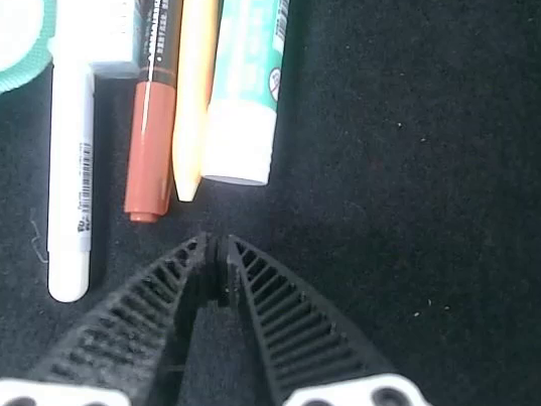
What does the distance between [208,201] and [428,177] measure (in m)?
0.068

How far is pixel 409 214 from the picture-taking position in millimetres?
141

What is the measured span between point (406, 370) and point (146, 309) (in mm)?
81

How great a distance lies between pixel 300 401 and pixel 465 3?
130mm

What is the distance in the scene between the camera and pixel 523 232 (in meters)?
0.140

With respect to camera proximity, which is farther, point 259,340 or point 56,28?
point 56,28

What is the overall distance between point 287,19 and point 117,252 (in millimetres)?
92

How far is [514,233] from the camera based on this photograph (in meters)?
0.140

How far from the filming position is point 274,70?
13.1 centimetres

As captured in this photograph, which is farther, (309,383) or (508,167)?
(508,167)

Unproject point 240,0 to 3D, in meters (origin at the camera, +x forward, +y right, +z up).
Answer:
(0.129, -0.009, 0.058)

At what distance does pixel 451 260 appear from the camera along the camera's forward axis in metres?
0.140

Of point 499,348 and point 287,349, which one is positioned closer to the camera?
point 287,349

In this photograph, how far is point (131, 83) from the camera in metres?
0.146

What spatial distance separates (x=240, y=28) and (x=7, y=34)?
7.7 centimetres

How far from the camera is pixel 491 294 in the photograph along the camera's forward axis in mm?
139

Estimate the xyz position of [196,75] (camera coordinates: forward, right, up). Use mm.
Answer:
(133, -22, 38)

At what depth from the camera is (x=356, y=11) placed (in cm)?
14.6

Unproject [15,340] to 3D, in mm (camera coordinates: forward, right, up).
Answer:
(142, -80, -43)

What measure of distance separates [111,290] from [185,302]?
0.141 ft

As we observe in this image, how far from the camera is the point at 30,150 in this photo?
14.6 cm
